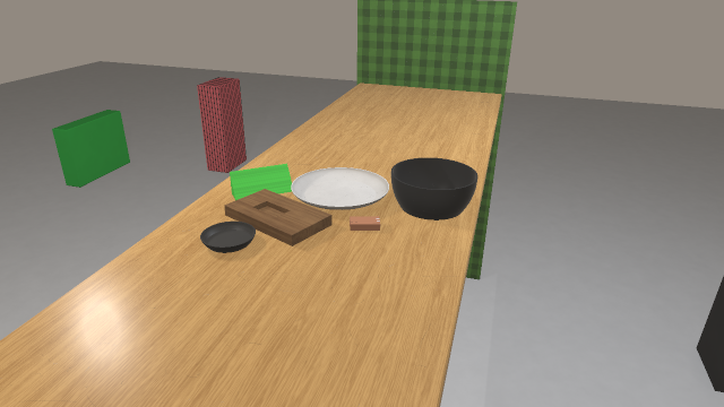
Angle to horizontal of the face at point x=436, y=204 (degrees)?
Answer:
77 deg
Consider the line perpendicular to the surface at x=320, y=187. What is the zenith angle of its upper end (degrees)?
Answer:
2 deg
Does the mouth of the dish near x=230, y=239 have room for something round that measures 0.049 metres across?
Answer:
Yes
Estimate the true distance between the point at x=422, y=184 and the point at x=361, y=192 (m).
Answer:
0.119 metres
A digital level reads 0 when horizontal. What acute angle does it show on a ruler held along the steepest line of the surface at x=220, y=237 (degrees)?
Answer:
1 deg
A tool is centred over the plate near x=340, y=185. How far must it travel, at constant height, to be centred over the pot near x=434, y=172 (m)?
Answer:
0.173 metres
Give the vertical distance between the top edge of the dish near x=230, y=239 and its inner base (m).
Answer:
0.012 metres
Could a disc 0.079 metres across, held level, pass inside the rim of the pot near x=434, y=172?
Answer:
Yes
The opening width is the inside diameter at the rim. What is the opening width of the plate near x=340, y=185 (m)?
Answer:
0.180 metres
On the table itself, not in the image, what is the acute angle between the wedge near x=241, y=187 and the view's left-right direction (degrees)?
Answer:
25 deg
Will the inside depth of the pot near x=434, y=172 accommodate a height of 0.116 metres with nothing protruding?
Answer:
No
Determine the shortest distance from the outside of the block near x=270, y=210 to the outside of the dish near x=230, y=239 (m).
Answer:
0.012 metres
